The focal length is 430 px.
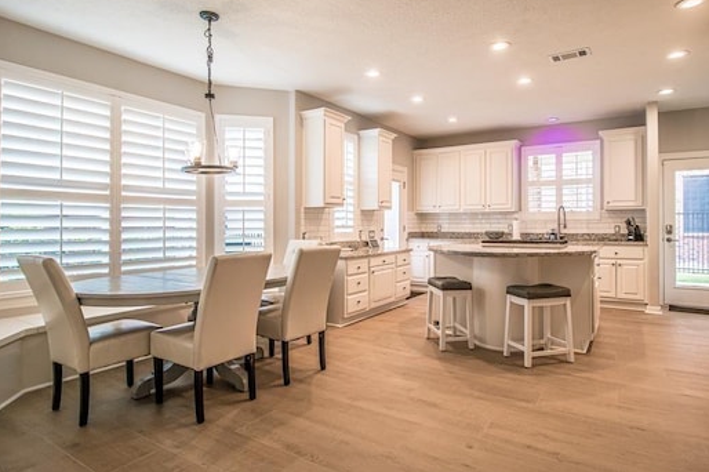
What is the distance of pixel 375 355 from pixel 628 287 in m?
3.85

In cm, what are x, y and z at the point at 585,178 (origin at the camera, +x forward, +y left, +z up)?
(617, -346, 86)

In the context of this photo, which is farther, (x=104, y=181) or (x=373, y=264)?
(x=373, y=264)

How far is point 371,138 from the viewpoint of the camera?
6006 millimetres

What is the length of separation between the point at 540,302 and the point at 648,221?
9.72ft

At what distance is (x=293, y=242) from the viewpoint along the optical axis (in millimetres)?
4648

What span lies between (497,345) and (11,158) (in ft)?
14.0

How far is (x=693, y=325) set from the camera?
4.68m

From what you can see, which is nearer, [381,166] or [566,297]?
[566,297]

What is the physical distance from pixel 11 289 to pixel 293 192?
2.64 metres

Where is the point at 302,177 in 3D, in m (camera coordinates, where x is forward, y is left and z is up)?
(5.14, 0.60, 0.70)

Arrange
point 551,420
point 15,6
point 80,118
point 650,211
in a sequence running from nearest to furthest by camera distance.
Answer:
1. point 551,420
2. point 15,6
3. point 80,118
4. point 650,211

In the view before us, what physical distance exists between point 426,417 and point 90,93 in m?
3.84

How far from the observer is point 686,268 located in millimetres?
5516

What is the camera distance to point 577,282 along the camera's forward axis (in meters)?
3.79

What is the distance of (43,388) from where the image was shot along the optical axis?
10.8ft

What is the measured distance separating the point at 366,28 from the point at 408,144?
4.20 m

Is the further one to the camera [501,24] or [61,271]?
[501,24]

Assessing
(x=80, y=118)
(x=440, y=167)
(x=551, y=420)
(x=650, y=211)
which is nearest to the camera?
(x=551, y=420)

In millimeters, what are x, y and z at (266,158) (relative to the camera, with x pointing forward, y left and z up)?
(5009, 996, 901)

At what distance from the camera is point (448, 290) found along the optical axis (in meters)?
3.90

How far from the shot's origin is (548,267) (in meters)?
3.90

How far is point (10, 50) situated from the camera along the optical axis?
3468mm
